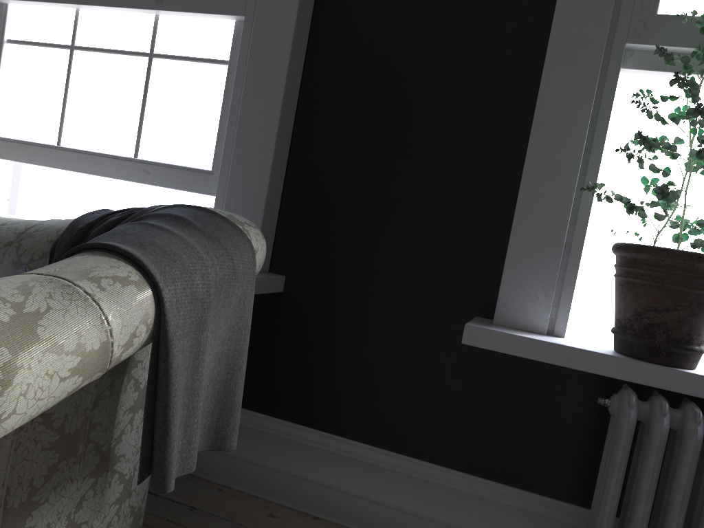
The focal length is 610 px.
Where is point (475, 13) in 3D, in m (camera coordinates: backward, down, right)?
(-2.24, -0.97, 0.45)

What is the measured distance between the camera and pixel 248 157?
2.38 metres

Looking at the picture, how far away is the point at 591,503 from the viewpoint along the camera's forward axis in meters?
2.15

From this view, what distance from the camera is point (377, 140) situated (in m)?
2.37

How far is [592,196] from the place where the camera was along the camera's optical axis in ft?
6.19

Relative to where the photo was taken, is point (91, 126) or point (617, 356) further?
point (91, 126)

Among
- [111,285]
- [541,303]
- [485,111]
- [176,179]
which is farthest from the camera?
[176,179]

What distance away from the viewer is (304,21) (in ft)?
7.81

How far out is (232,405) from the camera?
146 cm

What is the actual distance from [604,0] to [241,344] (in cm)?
160

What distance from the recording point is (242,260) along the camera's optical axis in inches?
55.4

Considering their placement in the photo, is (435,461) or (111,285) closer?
(111,285)

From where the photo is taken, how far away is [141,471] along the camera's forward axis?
1.16 meters

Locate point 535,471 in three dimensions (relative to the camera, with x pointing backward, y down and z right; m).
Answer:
(-2.20, 0.71, 0.66)

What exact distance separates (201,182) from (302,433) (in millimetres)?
1117

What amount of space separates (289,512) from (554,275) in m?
1.37

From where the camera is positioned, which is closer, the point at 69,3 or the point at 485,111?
the point at 485,111

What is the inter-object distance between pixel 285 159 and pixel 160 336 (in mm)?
1463

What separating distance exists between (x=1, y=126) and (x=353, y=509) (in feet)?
7.86

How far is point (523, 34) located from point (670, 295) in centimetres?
106

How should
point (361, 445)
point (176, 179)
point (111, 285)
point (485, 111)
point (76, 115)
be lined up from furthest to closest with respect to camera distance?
point (76, 115) > point (176, 179) > point (361, 445) > point (485, 111) > point (111, 285)

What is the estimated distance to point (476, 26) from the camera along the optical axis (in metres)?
2.24

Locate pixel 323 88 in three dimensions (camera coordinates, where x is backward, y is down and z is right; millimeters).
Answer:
(-2432, -749, -114)
